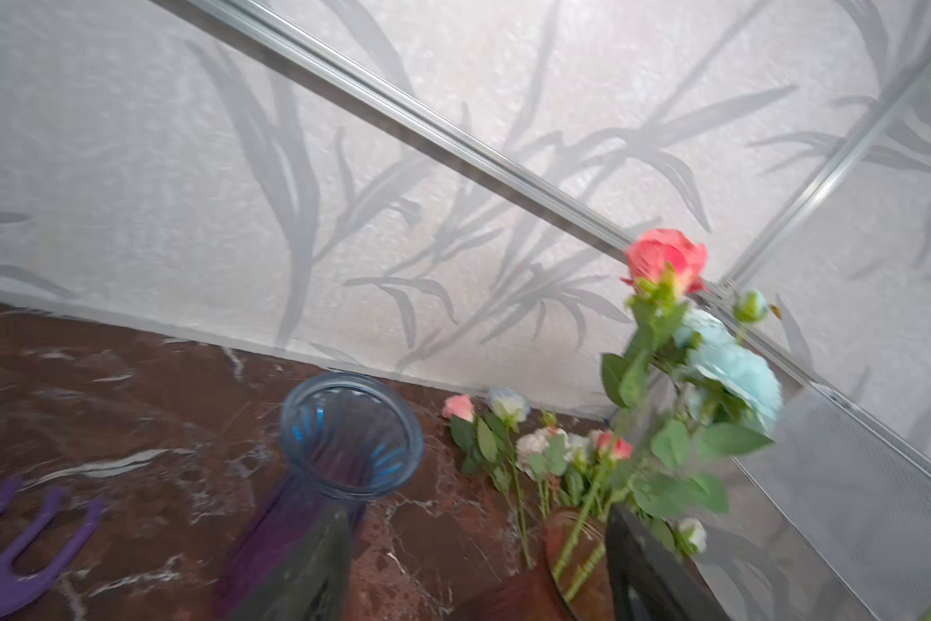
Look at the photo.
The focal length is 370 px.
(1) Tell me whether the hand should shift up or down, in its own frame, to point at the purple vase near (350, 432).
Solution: down
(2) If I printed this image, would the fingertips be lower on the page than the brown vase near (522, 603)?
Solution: no
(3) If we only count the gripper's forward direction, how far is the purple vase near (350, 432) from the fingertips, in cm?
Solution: 16.8
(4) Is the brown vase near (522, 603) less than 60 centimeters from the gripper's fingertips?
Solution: yes
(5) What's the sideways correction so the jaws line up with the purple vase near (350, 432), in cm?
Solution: 10.4 left
